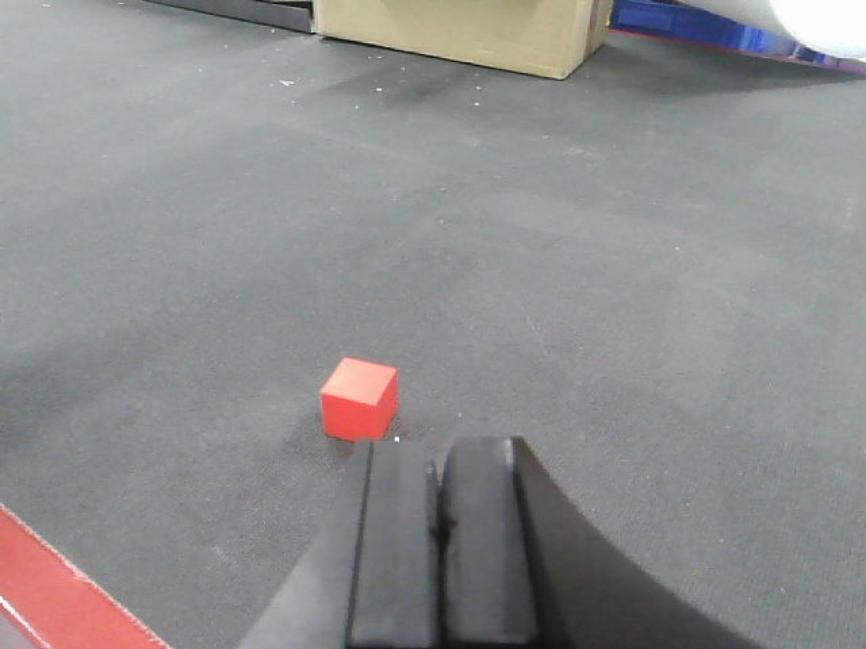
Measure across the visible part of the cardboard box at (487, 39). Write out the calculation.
Physical span ≈ 44.1 cm
Edge pixels: (340, 39), (602, 39)
Span in the image = 602 - 340 = 262 px
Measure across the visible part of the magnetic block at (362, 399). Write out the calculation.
Physical span ≈ 4.7 cm
Edge pixels: (322, 399), (397, 399)
Span in the image = 397 - 322 = 75 px
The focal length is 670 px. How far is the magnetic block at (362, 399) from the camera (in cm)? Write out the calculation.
Depth = focal length * physical span / span in the image = 670 * 4.7 / 75 = 42.0 cm
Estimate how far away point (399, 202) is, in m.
0.672
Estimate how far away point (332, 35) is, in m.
1.146
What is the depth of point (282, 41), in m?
1.150
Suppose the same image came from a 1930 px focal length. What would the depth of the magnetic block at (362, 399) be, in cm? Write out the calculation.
Depth = focal length * physical span / span in the image = 1930 * 4.7 / 75 = 120.9 cm
